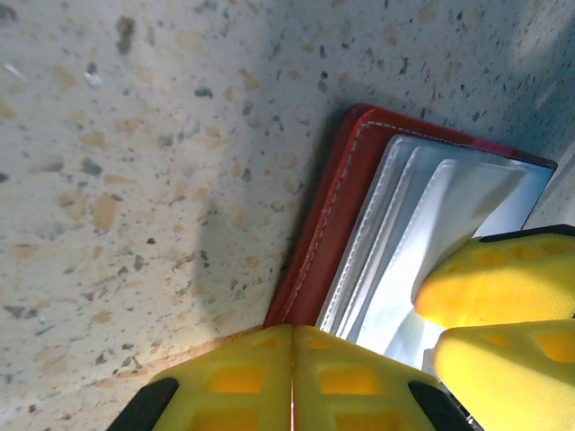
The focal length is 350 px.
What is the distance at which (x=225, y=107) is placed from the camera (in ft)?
0.183

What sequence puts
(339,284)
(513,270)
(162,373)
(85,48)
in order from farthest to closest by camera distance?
(513,270), (339,284), (162,373), (85,48)

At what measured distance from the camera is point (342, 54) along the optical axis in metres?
0.066

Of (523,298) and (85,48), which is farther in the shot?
(523,298)

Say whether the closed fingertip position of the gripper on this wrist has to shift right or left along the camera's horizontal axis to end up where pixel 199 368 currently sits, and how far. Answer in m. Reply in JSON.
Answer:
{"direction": "left", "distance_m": 0.018}

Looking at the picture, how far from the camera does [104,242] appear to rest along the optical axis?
54 millimetres

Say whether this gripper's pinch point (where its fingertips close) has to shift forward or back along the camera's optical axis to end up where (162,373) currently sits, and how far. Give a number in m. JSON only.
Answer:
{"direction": "back", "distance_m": 0.028}

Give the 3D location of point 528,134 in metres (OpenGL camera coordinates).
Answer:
(0.102, 0.034, -0.146)

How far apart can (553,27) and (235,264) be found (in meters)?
0.130

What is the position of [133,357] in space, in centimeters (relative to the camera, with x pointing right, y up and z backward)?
(-3.0, -2.8, -6.8)

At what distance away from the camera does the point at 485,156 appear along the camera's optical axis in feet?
0.381

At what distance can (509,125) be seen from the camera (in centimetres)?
12.9

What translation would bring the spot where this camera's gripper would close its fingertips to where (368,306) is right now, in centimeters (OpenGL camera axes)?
(2.4, 0.5, -1.8)

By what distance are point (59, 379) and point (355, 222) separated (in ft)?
0.224

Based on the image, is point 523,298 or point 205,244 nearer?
point 205,244

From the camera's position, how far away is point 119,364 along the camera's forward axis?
0.066m

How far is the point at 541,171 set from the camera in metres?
0.160

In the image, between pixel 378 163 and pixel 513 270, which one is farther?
pixel 513 270

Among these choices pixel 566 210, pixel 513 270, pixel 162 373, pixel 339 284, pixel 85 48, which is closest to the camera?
pixel 85 48

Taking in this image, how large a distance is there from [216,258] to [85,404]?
0.037 metres

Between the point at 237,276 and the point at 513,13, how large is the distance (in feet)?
0.337

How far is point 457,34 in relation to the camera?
0.085 meters

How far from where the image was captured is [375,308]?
0.115 meters

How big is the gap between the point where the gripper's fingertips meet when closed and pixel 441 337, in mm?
45

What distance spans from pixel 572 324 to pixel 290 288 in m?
0.079

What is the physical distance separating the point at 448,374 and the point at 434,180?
57 mm

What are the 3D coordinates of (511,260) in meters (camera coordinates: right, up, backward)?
(0.080, -0.016, -0.124)
